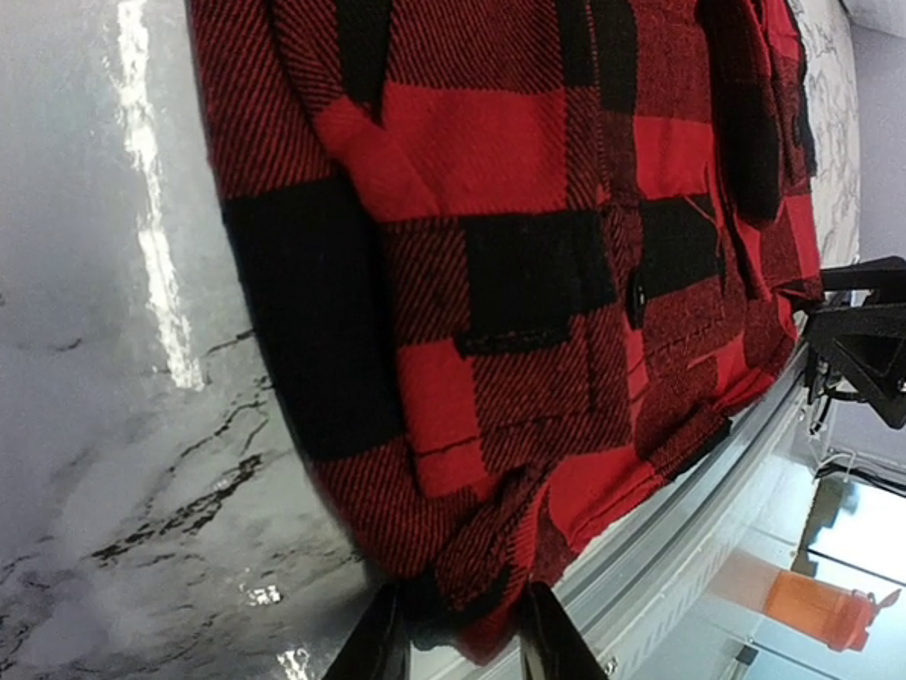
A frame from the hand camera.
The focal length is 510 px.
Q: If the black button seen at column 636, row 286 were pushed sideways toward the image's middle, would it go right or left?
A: Left
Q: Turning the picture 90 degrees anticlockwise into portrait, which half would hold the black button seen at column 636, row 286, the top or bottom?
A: Top
